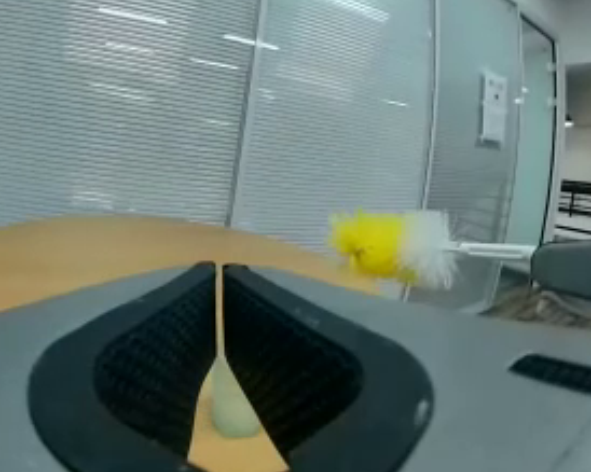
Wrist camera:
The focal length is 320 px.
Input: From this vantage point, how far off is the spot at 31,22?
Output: That's 66.4 centimeters.
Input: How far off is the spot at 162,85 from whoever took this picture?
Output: I'd estimate 96.6 centimeters.
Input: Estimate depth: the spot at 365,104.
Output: Looks like 141.5 centimeters.
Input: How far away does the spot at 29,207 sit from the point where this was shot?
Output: Its depth is about 88.4 centimeters.
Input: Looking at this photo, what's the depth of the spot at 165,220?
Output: It's roughly 107.1 centimeters from the lens.
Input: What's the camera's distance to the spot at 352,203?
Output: Its depth is about 152.9 centimeters.
